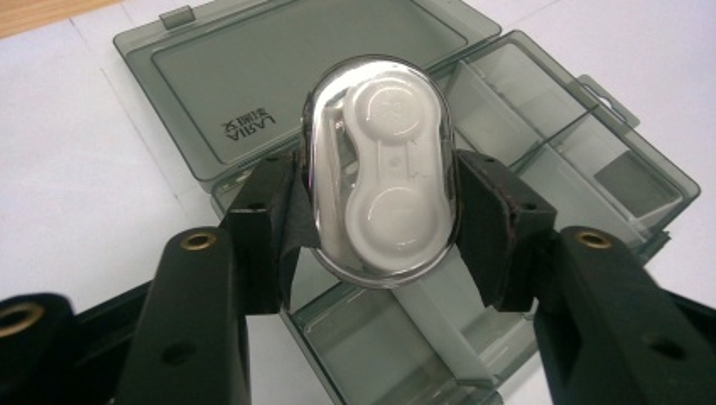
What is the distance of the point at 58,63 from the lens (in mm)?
221

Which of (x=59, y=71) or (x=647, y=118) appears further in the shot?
(x=647, y=118)

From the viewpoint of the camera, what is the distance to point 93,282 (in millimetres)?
173

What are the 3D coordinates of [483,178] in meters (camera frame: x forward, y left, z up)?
(0.090, -0.031, 0.006)

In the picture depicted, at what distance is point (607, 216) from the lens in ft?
0.563

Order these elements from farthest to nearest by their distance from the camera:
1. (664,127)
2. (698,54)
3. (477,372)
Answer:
1. (698,54)
2. (664,127)
3. (477,372)

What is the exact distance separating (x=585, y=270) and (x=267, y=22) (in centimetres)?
25.3

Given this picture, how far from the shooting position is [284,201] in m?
0.089

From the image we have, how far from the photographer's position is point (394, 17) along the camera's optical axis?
266 mm

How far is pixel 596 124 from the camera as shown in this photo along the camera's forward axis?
0.202 meters

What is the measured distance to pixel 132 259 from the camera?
179mm

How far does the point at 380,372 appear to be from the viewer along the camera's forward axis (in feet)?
0.551

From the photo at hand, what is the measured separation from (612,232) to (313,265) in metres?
0.145

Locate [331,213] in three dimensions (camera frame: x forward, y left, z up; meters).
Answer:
(0.097, 0.007, -0.003)

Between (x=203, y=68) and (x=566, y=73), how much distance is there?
0.217 metres

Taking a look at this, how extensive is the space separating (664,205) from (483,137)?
0.307 ft

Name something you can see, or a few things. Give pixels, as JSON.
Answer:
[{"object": "grey compartment box", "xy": [542, 127]}]

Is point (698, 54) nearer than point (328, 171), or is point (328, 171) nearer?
point (328, 171)
